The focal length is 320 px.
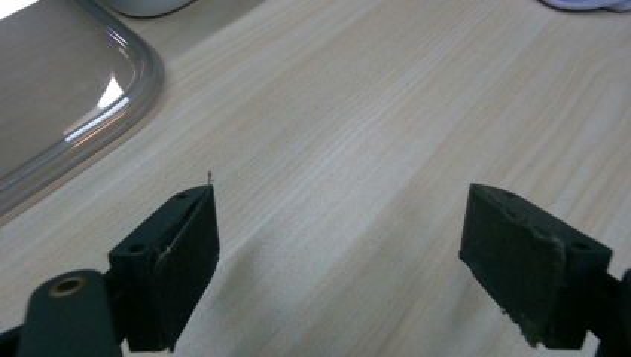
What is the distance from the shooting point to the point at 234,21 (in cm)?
17.9

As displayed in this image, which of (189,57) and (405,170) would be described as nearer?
(405,170)

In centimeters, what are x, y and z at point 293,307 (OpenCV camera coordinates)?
(-0.7, 4.3, 10.9)

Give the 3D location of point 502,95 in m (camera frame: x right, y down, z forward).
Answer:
(0.091, -0.040, 0.156)

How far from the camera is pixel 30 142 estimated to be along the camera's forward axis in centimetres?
13.8

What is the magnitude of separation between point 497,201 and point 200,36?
0.164 m

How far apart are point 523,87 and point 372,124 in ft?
0.265

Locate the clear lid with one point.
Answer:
(60, 95)

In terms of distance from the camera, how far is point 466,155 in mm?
139

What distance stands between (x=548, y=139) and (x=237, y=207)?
139 millimetres

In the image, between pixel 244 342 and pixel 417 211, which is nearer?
pixel 244 342

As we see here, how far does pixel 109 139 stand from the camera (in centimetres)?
13.9

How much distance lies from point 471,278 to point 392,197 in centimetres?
4.0

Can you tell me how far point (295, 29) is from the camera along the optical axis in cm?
17.7

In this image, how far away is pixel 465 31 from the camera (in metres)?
0.178

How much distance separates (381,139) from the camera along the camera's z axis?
0.469ft

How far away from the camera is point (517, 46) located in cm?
17.3

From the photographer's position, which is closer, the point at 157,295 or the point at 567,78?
the point at 157,295
